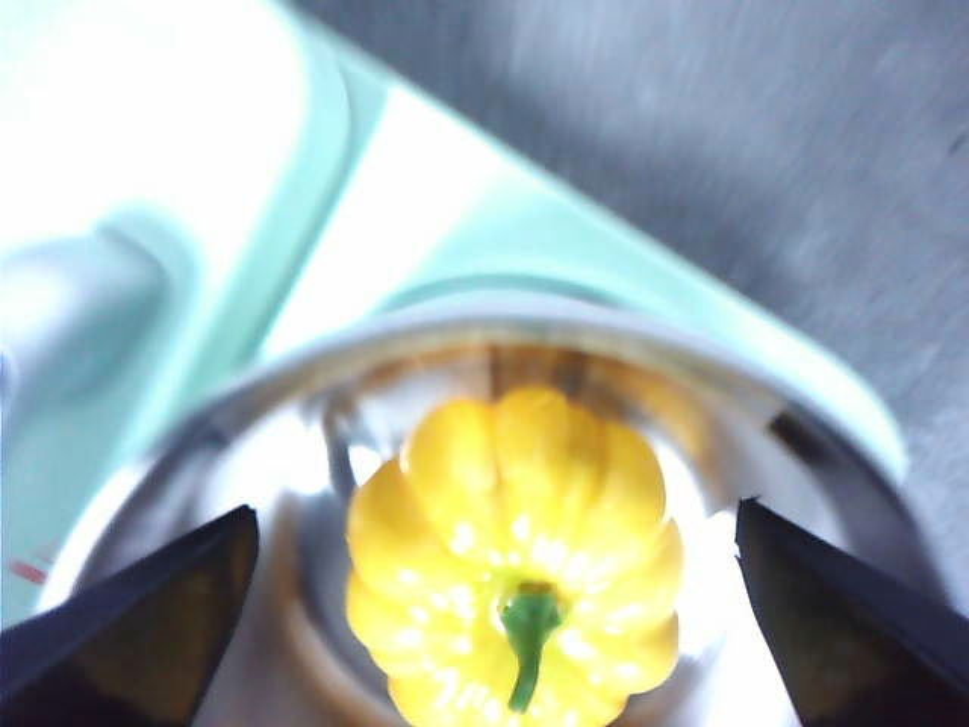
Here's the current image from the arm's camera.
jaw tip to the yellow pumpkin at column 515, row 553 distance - 17 mm
